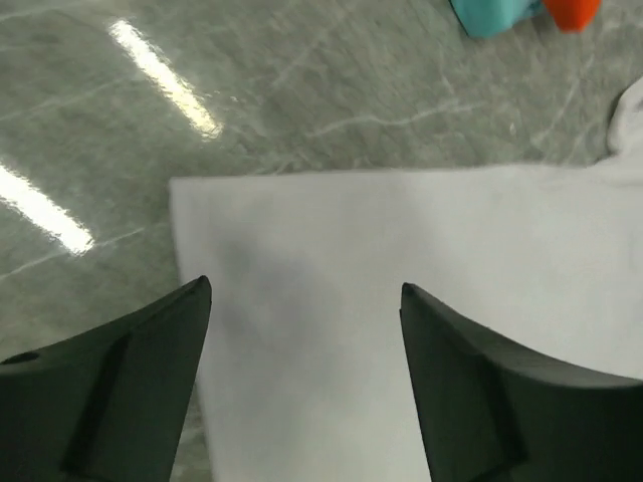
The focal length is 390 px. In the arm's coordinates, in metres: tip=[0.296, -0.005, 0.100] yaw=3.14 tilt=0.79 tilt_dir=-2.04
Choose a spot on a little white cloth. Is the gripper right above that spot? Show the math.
Little white cloth: at (529, 248)
Where the gripper would land: (247, 245)
Error right in the image ≈ 0.229 m
Error up in the image ≈ -0.019 m
Image right, in the arm's axes = (cos(yaw), sin(yaw)) = (cos(3.14), sin(3.14)) = (-1.000, 0.002)
Image up, in the arm's axes = (-sin(yaw), cos(yaw)) = (-0.002, -1.000)
Move = error right * image right + error up * image up = 0.229 * (-1.000, 0.002) + (-0.019) * (-0.002, -1.000) = (-0.229, 0.019) m
Goal = tip + move = (0.296, -0.005) + (-0.229, 0.019) = (0.067, 0.014) m
Distance to move = sqrt((-0.229)^2 + 0.019^2) = 0.230 m
Lined up (within 0.02 m)? 0.230 >= 0.02, so no
